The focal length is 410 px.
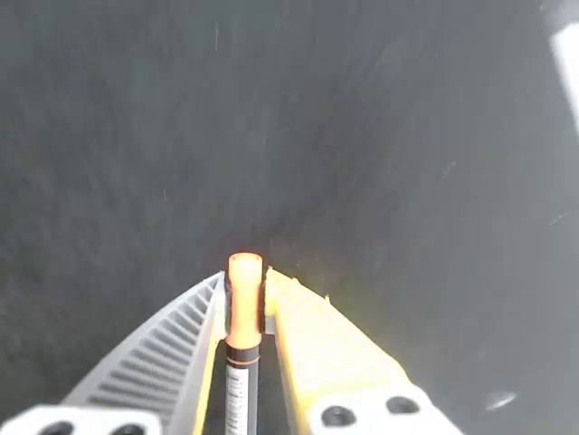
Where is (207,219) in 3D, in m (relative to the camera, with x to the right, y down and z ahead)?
(-0.031, 0.003, 0.176)

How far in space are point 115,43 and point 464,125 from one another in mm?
191

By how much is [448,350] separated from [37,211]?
0.848 feet

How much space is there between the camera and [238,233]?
184 millimetres

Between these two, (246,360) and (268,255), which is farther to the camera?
(268,255)

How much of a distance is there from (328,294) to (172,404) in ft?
0.474

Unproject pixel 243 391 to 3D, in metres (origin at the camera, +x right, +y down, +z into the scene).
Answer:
(-0.012, 0.061, 0.141)

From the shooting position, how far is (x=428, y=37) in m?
0.212

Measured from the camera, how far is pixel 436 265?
0.256 metres

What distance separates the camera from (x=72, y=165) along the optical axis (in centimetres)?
14.6

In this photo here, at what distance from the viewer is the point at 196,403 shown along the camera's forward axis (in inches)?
3.50

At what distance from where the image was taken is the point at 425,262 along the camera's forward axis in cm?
25.0

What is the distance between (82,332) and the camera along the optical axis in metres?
0.161

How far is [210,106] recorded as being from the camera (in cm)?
16.5

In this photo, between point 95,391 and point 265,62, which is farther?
point 265,62

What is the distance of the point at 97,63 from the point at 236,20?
0.056 meters

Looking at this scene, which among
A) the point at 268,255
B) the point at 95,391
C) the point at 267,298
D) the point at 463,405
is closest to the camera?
the point at 95,391

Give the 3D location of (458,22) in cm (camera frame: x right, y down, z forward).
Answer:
(9.5, -10.1, 21.9)

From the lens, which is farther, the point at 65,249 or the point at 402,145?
the point at 402,145

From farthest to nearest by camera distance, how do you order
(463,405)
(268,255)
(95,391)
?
1. (463,405)
2. (268,255)
3. (95,391)

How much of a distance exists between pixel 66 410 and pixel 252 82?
13.7 cm

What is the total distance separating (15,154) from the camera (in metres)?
0.137
